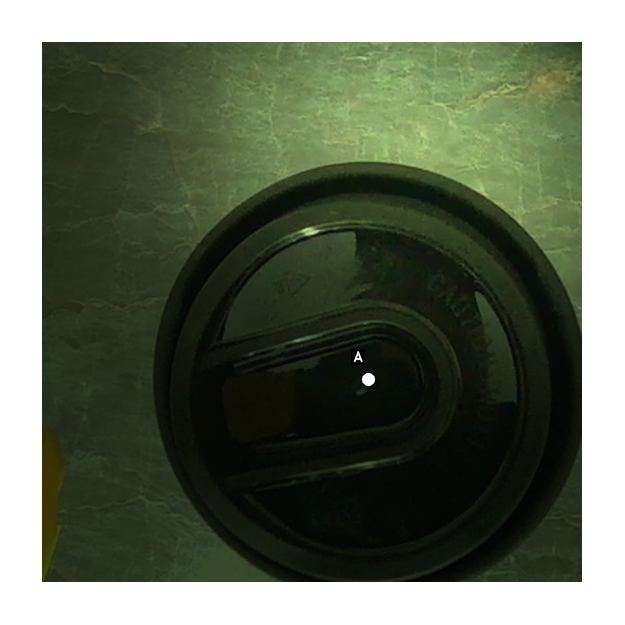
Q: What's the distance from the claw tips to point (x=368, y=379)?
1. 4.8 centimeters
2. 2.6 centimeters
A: 2.
